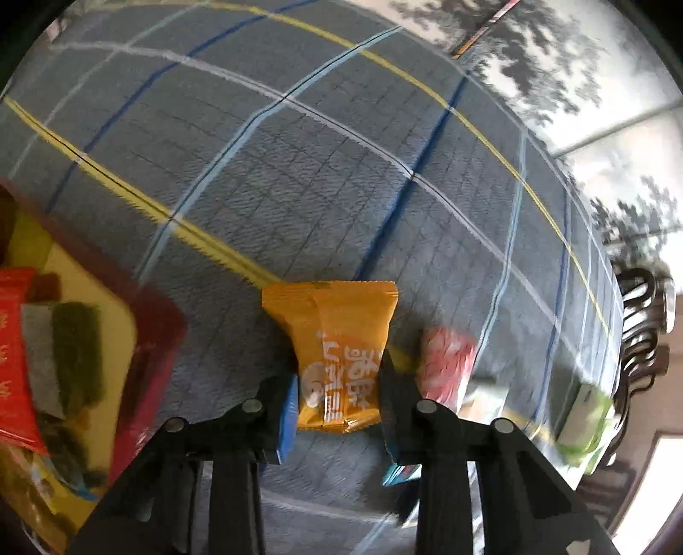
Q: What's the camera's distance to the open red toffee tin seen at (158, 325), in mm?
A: around 106 mm
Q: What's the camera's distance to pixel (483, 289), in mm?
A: around 169 mm
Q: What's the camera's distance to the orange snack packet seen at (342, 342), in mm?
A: around 107 mm
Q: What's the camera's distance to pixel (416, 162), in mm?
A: around 162 mm
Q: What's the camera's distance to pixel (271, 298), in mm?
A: around 117 mm
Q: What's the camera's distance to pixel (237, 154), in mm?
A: around 126 mm
